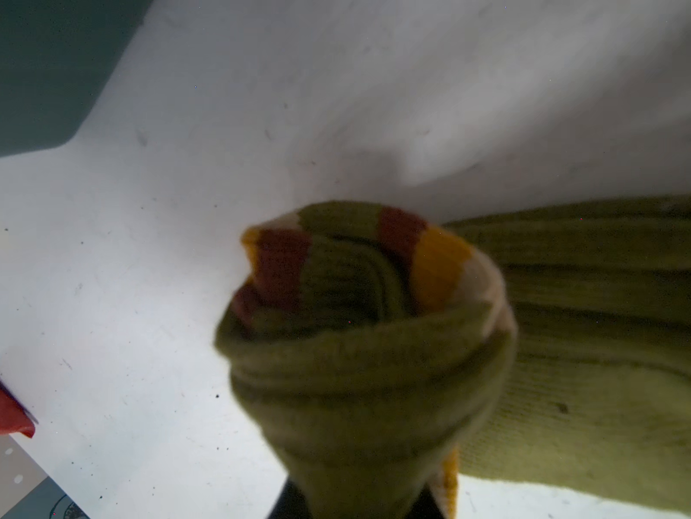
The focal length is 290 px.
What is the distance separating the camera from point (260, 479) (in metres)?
0.167

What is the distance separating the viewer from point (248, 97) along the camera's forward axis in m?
0.075

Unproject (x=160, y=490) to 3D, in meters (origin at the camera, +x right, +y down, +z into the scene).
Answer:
(-0.146, 0.170, 0.237)

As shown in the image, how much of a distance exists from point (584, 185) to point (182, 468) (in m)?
0.257

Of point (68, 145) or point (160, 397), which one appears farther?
point (160, 397)

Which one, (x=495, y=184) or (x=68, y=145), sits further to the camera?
(x=68, y=145)

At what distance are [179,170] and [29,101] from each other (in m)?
0.037

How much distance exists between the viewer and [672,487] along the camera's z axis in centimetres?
6.9

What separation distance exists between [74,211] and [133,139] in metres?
0.055

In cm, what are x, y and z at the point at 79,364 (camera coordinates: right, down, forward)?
(-16.8, 6.2, 19.0)

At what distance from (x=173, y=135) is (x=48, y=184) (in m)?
0.078

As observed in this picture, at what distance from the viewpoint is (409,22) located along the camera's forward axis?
0.056 meters

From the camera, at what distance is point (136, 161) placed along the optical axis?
3.90 inches

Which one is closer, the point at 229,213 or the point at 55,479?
the point at 229,213

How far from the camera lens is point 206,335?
127mm

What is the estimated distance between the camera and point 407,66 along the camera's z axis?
0.196 ft

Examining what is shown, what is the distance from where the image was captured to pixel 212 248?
0.103m
